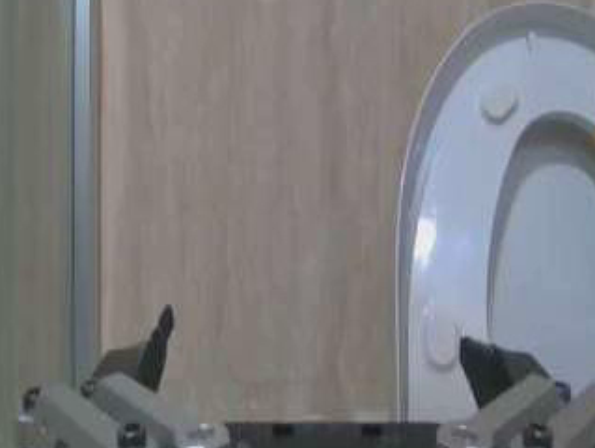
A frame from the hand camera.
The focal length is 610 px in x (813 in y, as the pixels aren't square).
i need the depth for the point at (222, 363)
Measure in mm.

922 mm

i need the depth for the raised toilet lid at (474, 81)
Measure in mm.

684 mm

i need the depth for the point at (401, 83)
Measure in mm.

934 mm

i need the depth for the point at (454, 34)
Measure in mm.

935 mm

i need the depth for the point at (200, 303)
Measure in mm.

922 mm

